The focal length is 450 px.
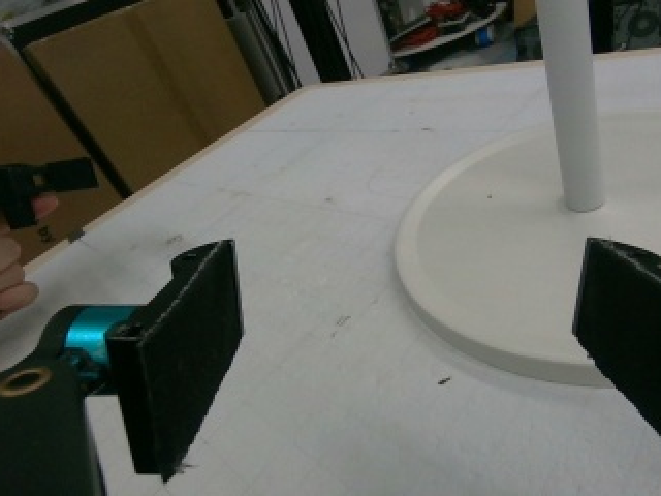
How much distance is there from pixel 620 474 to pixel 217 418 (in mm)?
172

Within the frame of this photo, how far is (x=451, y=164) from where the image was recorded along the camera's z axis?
306mm

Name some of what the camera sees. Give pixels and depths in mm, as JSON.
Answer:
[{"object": "pole", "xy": [573, 102], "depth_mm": 189}]

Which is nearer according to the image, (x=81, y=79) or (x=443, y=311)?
(x=443, y=311)

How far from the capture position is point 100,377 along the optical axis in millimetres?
71

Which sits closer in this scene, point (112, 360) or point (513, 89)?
point (112, 360)

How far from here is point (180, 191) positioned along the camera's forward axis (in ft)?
1.73

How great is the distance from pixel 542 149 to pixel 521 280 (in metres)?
0.12

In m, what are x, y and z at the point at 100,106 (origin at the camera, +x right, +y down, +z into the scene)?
(-0.858, -0.530, 1.729)

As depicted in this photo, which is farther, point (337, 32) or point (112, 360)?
point (337, 32)

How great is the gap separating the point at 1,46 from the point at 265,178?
1640mm

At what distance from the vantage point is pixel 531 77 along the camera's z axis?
0.40 meters

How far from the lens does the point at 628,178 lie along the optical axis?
0.723 ft

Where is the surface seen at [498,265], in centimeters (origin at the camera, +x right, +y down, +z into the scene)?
(8.1, 0.8, 21.1)

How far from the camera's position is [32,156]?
5.468 feet

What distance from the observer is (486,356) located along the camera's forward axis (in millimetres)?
183

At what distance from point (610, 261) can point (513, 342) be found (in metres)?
0.10

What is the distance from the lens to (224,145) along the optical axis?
24.01 inches
